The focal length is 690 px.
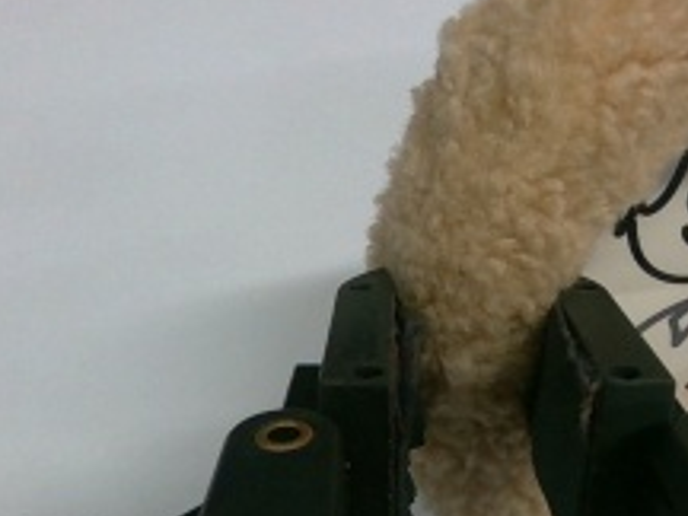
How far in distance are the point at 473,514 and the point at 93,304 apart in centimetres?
13.8

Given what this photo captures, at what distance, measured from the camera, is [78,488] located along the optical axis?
16.4 cm

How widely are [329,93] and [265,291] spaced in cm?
10.0

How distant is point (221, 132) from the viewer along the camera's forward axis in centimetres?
25.7

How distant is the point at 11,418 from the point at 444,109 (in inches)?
5.65

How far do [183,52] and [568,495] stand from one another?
258mm

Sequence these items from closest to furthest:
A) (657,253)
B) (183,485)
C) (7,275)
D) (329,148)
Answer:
(657,253)
(183,485)
(7,275)
(329,148)

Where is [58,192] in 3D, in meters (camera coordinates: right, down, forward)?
(-0.092, -0.021, 0.235)

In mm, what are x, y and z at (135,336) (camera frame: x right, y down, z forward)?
(-57, 22, 195)

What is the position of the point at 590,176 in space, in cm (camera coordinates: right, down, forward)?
(3.0, -1.0, 8.3)

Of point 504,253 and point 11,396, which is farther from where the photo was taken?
point 11,396

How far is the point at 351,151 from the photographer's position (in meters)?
0.248

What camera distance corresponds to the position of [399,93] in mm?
272

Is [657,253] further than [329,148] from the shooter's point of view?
No

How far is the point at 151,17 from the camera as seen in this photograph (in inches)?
12.23

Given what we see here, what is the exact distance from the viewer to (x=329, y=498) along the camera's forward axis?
6.2 cm

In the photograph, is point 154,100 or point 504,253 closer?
point 504,253

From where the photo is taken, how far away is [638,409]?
71 mm

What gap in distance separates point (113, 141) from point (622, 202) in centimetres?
20.6

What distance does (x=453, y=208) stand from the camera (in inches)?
3.44

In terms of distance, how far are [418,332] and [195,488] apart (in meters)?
0.095

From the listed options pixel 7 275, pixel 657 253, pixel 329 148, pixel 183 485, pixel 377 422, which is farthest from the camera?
pixel 329 148

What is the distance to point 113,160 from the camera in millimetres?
246
